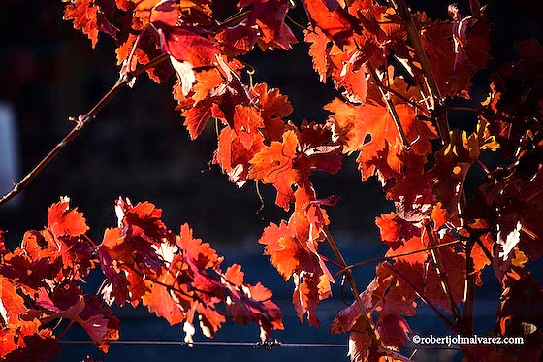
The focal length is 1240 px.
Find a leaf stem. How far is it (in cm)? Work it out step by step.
Position in the image: (393, 257)
Edges: (333, 275), (460, 241)
Span in pixels = √((460 - 333)² + (275 - 241)²) = 131 px
Real span ≈ 13.1 cm
Depth = focal length · real span / span in pixels = 1240 · 13.1 / 131 = 124.0 cm
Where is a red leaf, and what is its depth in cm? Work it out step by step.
Position in the image: (379, 135)
Edges: (330, 121), (431, 149)
Span in pixels = √((431 - 330)² + (149 - 121)²) = 105 px
Real span ≈ 10.9 cm
Depth = focal length · real span / span in pixels = 1240 · 10.9 / 105 = 128.7 cm
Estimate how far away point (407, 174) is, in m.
1.230
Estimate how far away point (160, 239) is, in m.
1.232
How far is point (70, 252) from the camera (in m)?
1.269
